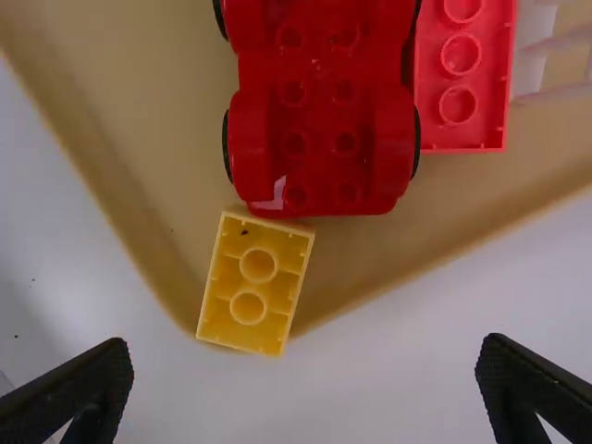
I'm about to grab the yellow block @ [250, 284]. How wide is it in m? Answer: approximately 0.034 meters
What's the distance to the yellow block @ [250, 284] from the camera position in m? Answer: approximately 0.130 meters
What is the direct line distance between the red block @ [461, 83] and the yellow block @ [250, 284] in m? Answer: approximately 0.098 meters
